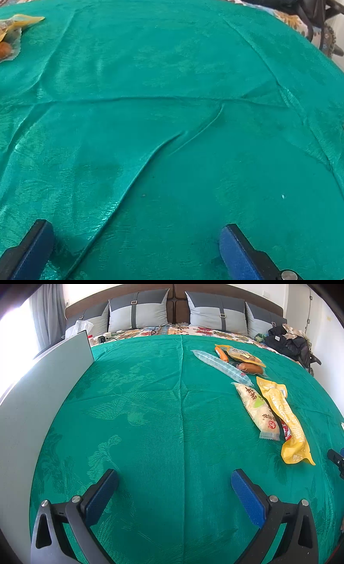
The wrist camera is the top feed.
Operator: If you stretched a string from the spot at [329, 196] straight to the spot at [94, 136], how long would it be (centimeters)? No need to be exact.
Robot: 18 cm
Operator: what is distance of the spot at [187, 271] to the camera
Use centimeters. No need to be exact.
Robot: 11 cm
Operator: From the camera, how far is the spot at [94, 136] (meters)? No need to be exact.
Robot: 0.15 m
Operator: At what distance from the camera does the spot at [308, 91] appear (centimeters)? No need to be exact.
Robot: 25 cm
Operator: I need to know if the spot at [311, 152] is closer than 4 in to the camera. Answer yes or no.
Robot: No
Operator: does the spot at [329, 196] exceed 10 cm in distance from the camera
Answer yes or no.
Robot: Yes
